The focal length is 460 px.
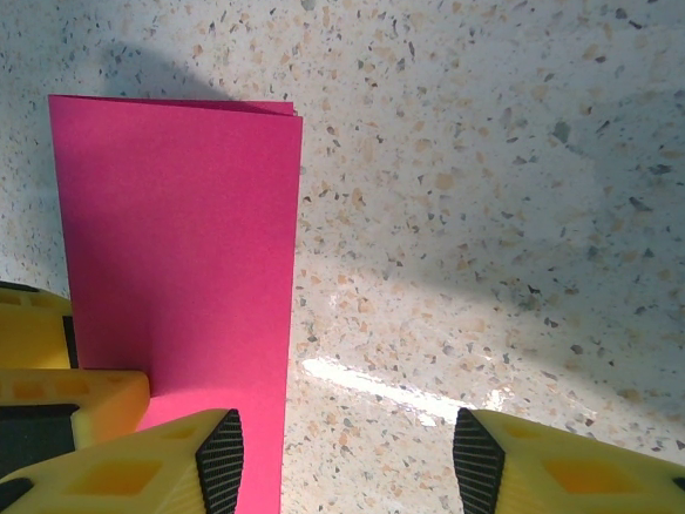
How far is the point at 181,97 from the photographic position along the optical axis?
0.150 meters

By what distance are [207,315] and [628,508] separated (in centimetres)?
12.8

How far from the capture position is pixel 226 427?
0.083m

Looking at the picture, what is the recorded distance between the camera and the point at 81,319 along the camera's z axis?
16.6cm

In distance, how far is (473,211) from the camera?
10.8cm

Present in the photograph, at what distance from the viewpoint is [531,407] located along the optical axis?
4.31 inches

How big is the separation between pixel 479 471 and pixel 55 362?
6.81 inches

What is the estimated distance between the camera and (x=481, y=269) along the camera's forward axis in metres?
0.109

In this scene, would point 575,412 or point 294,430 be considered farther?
point 294,430

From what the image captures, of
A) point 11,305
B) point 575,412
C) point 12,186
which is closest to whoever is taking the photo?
point 575,412

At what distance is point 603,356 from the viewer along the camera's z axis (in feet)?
0.325

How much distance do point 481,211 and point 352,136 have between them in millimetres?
39

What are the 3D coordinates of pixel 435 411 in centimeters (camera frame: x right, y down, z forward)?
(2.5, 4.2, 12.3)

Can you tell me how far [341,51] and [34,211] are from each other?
0.177 meters

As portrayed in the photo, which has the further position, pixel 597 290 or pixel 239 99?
pixel 239 99

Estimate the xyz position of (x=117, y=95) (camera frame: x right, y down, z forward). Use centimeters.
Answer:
(-8.2, -5.9, 16.7)

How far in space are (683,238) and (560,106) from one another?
0.116ft

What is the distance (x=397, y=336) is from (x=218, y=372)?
6.9 centimetres

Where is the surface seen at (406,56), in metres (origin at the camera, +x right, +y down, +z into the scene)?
(0.015, -0.047, 0.109)

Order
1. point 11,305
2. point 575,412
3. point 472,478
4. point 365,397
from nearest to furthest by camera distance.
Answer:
1. point 472,478
2. point 575,412
3. point 365,397
4. point 11,305

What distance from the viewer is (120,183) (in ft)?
0.494

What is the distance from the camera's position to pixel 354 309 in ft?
0.428

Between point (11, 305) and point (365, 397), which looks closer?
point (365, 397)
